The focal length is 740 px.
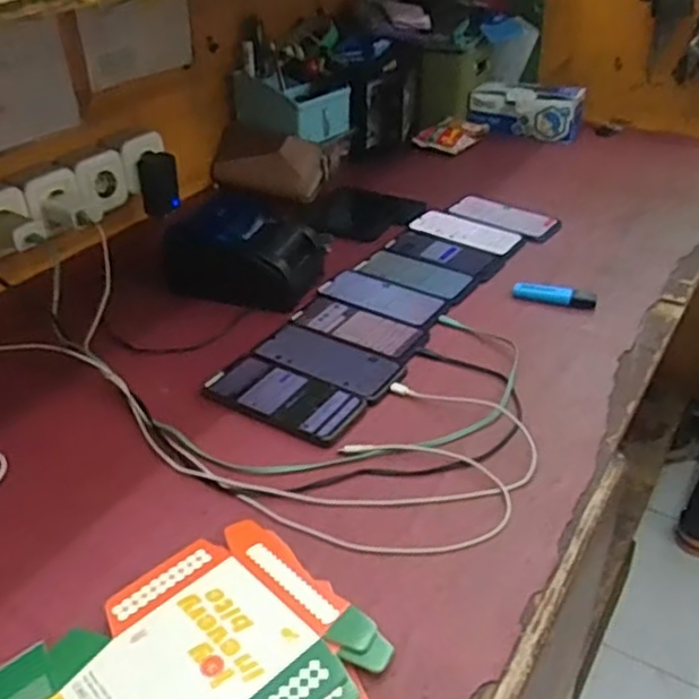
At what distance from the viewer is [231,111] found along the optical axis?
131.8 centimetres

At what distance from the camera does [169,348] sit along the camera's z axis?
0.902 meters

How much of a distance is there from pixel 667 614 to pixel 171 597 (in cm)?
131.6

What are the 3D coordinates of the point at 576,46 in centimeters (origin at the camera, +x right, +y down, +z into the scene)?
(47.8, -63.8, 156.0)

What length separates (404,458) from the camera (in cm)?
71.8

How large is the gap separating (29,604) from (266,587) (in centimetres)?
19.6

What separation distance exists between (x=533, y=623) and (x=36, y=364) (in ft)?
1.911

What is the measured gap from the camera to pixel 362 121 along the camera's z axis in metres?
1.413

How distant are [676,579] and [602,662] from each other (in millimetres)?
381

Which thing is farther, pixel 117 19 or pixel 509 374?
pixel 117 19

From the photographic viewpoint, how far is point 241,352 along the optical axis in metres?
0.885

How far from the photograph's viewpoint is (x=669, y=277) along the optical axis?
1.033 m

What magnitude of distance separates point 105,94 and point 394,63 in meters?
0.564

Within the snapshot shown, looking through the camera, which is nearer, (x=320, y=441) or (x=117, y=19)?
(x=320, y=441)

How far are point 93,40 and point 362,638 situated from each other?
90.9 cm

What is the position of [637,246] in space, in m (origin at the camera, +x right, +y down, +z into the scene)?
(0.423, -0.152, 1.087)

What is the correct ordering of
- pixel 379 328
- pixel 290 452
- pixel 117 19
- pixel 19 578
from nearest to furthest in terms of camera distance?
1. pixel 19 578
2. pixel 290 452
3. pixel 379 328
4. pixel 117 19

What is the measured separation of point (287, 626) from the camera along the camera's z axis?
0.548 meters

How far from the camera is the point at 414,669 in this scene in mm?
535

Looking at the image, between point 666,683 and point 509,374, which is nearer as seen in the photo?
point 509,374

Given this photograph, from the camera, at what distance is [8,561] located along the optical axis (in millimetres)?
638

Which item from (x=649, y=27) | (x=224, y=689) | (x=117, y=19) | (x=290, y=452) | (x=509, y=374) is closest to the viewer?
(x=224, y=689)

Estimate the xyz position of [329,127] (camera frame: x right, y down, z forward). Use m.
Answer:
(-0.035, -0.398, 1.325)
